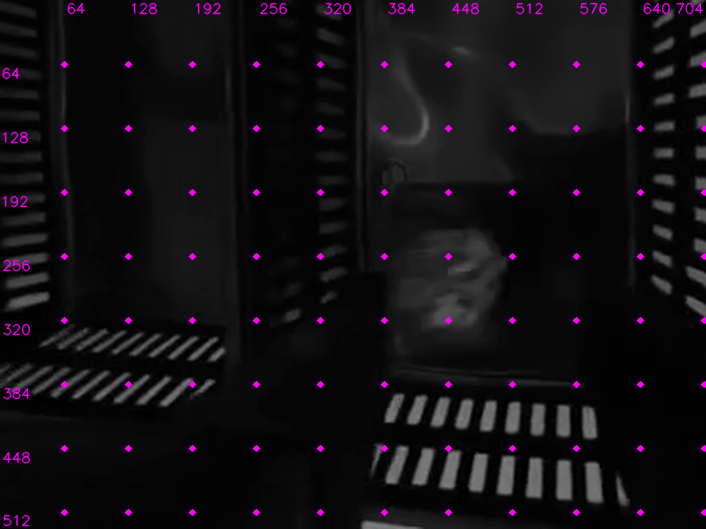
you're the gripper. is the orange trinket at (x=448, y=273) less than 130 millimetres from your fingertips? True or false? true
